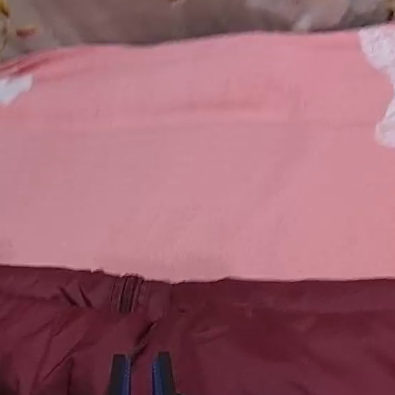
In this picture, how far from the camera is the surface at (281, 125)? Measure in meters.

Approx. 0.426 meters

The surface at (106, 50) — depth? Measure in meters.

Approx. 0.627 meters

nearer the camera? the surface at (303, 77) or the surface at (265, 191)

The surface at (265, 191)

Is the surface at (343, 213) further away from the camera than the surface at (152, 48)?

Nope

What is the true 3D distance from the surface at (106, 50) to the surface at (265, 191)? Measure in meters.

Approx. 0.411 meters

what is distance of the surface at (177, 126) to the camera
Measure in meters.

Approx. 0.462 meters

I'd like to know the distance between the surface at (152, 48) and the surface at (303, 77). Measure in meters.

Approx. 0.229 meters

